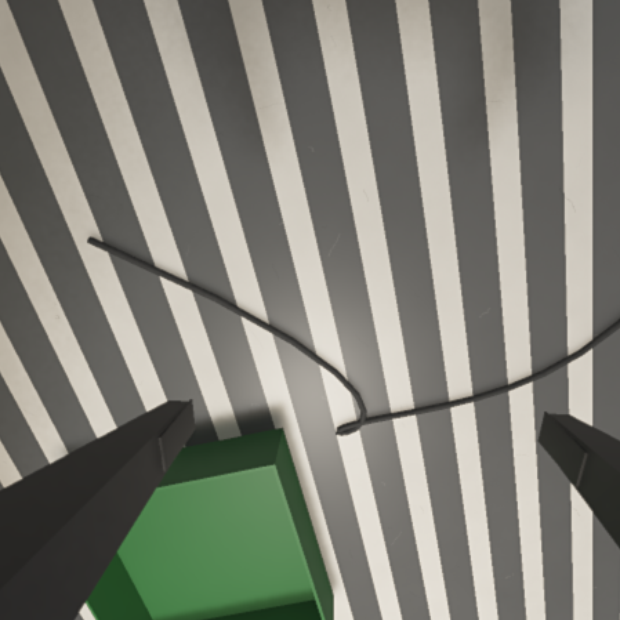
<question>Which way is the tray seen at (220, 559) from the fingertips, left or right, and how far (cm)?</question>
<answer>11.8 cm left, roughly.</answer>
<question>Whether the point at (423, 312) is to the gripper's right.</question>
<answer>Yes</answer>
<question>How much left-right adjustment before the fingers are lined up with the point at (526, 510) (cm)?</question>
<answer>Estimate: 15.5 cm right.</answer>
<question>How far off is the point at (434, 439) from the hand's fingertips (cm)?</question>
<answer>20.7 cm, roughly.</answer>
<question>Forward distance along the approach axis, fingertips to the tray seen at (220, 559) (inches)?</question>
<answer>Around 5.7 in forward.</answer>
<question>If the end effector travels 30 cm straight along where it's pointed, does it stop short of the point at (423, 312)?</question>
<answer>No</answer>
